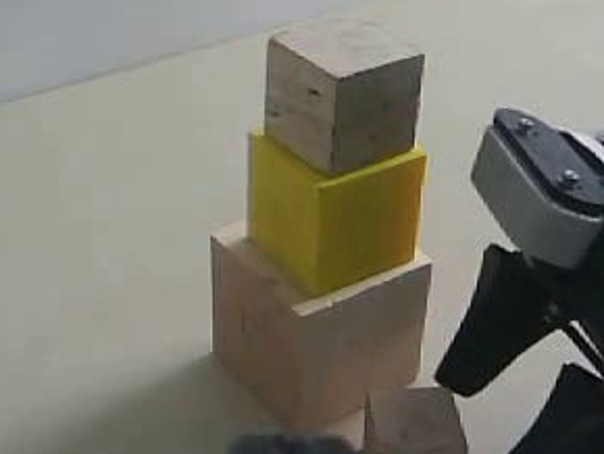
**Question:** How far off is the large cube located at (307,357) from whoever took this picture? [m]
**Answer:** Its depth is about 0.48 metres.

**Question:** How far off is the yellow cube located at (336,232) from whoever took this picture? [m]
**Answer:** Its depth is about 0.46 metres.

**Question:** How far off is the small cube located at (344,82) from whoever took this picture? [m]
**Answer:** Its depth is about 0.42 metres.

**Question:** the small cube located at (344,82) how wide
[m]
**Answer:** That'd be about 0.07 metres.

